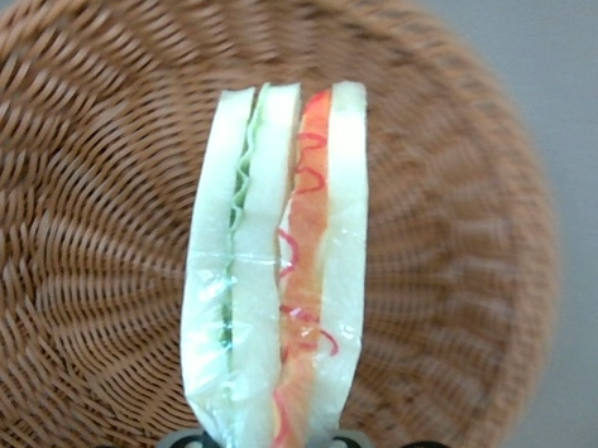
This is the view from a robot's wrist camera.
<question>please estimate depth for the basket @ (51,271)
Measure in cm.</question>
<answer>Around 25.9 centimeters.</answer>
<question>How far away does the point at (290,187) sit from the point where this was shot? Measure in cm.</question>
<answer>Roughly 13.0 centimeters from the viewpoint.</answer>
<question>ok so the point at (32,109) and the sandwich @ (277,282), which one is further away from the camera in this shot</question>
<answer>The farther one is the point at (32,109).</answer>
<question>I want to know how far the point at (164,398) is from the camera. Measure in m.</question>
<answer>Around 0.271 meters.</answer>
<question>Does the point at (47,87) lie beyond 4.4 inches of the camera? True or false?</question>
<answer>True.</answer>
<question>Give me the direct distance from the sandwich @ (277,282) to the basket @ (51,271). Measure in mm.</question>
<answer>My estimate is 187 millimeters.</answer>
